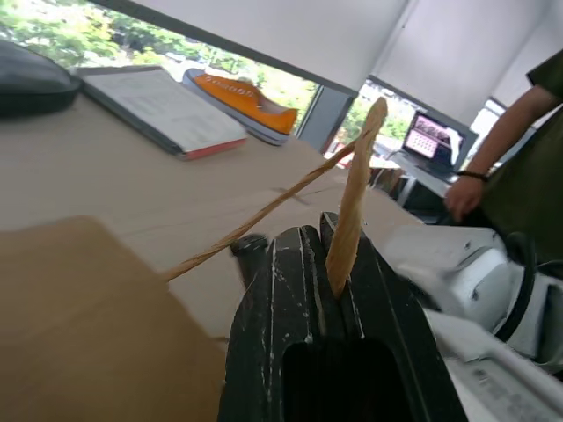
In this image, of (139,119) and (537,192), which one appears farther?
(537,192)

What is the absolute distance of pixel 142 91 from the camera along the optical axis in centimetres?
52.6

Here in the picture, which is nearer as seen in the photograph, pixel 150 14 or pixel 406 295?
pixel 406 295

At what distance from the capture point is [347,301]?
61 mm

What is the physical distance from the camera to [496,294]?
0.600ft

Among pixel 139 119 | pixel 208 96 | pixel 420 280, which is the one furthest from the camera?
pixel 208 96

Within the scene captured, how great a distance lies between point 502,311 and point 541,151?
0.903m

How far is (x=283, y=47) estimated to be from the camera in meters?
0.995

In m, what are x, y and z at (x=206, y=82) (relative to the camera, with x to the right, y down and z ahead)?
(-0.149, -0.256, 0.686)

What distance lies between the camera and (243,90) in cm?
69.1

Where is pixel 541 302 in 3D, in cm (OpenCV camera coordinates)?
(15.2, 5.4, 20.2)

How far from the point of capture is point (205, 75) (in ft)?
2.316

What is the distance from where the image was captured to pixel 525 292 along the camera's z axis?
0.613ft

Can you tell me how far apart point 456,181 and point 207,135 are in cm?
72.8

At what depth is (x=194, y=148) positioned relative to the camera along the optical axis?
0.471 meters

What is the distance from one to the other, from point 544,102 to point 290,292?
3.634ft

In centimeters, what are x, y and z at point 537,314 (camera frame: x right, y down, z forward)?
(15.0, 6.0, 20.1)

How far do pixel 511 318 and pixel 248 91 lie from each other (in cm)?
61.8

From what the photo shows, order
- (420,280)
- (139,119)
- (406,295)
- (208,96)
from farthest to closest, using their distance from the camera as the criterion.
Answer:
(208,96) > (139,119) > (420,280) > (406,295)

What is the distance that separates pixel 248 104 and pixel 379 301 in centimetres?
66.6

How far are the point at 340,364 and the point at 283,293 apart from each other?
1.5cm

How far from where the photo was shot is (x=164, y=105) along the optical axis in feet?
1.706
